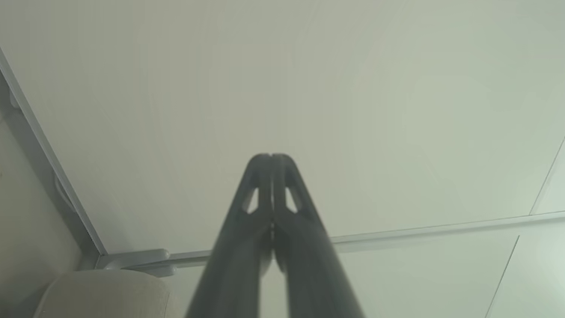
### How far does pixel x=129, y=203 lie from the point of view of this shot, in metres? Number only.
0.876

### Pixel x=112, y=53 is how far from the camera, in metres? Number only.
0.649

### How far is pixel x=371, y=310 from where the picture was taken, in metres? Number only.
1.207

